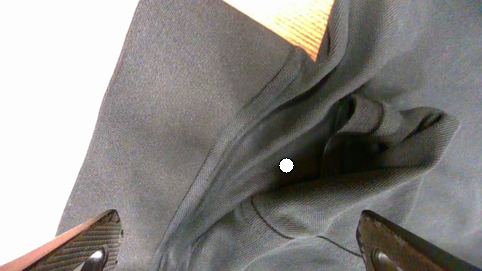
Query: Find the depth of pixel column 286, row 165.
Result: 5.9 in.
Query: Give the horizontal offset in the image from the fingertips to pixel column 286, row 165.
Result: 1.1 in to the right.
